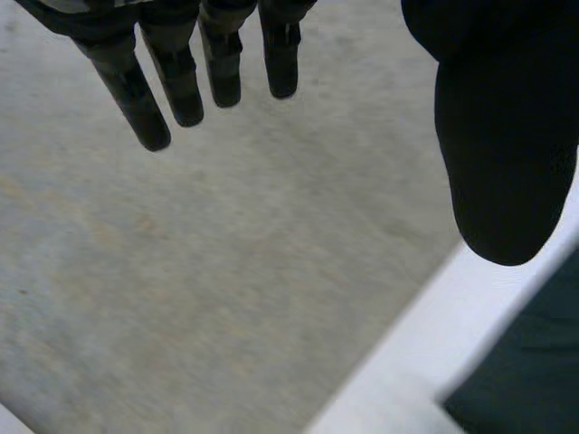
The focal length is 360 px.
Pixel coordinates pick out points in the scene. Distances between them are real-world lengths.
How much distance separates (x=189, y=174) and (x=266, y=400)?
1.257 ft

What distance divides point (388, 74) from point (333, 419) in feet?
1.89

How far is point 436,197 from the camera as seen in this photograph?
0.62 meters

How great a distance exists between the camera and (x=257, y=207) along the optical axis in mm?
581

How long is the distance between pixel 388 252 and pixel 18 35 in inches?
26.95

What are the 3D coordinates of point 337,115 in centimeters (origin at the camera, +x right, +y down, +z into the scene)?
(8.2, -18.0, 61.0)

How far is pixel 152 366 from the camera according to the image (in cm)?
54.3

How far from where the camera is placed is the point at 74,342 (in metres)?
0.53

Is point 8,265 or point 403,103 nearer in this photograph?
point 8,265

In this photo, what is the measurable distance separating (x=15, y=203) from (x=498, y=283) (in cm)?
69.9

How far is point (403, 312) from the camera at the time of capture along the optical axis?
0.60 metres

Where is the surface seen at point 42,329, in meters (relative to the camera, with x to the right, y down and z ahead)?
(-0.371, 0.164, 0.525)

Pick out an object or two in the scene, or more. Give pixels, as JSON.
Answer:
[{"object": "garment", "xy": [530, 372]}]

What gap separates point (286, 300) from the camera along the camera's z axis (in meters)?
0.58

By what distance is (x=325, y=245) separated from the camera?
0.59 meters

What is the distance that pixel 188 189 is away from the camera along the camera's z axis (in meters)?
0.57
